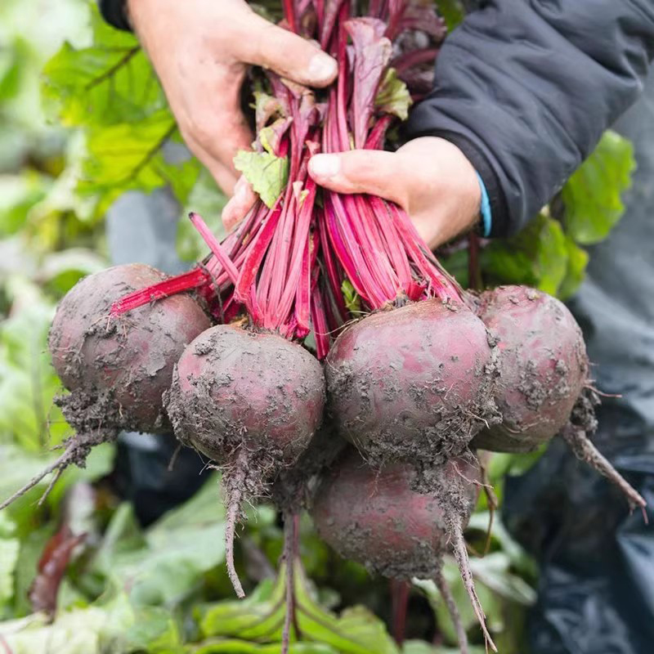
What's the real length of the round beet root at (244, 410), longest dimension?
a. 314 millimetres
b. 67 millimetres
c. 145 millimetres
Answer:
c.
Verify: width of the round beet root at (244, 410) > 170 millimetres?
a. No
b. Yes
Answer:
a.
